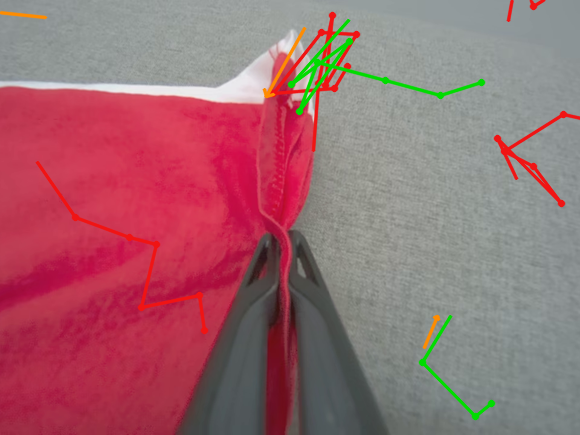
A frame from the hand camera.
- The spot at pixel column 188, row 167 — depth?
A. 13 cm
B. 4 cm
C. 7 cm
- A. 13 cm
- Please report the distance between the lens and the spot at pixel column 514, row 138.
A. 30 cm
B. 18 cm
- B. 18 cm
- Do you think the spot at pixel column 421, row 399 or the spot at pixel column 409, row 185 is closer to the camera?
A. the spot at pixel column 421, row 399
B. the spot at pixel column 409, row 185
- A. the spot at pixel column 421, row 399
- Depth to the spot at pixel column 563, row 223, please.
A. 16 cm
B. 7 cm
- A. 16 cm
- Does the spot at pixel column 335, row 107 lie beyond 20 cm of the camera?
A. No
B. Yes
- A. No
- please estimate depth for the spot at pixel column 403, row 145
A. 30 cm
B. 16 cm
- B. 16 cm
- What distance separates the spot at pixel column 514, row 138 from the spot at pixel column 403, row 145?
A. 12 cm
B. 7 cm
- B. 7 cm
